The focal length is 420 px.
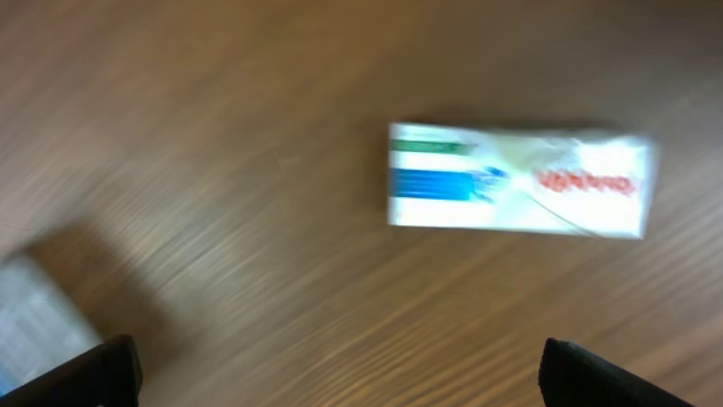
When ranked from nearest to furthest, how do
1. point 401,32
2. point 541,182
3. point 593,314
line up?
1. point 541,182
2. point 401,32
3. point 593,314

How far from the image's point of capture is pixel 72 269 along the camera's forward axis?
0.841 ft

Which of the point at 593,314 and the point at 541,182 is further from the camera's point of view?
the point at 593,314

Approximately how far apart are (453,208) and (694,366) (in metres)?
0.173

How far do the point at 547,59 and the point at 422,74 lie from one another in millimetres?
63

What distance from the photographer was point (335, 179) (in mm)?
234

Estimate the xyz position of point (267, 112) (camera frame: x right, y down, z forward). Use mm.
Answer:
(-52, -50, 229)

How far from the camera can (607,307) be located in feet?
0.775

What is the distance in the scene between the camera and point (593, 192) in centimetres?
19.7

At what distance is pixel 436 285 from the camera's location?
0.241m

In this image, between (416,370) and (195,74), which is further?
(416,370)

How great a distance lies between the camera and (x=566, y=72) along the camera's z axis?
0.214 m

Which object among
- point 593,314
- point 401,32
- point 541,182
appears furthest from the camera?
point 593,314

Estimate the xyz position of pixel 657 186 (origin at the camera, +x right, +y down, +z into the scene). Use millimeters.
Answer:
(155, -9, 222)

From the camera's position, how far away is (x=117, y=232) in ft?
0.819

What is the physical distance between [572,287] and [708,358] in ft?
0.283

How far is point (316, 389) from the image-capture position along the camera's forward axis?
0.260 meters

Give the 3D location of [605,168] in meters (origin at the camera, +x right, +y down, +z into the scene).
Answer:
(0.112, -0.016, 0.194)

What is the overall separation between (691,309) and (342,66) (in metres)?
0.233

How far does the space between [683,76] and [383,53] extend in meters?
0.150

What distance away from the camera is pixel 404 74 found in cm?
22.1

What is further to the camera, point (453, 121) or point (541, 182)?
point (453, 121)

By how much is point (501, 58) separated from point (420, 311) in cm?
14.5
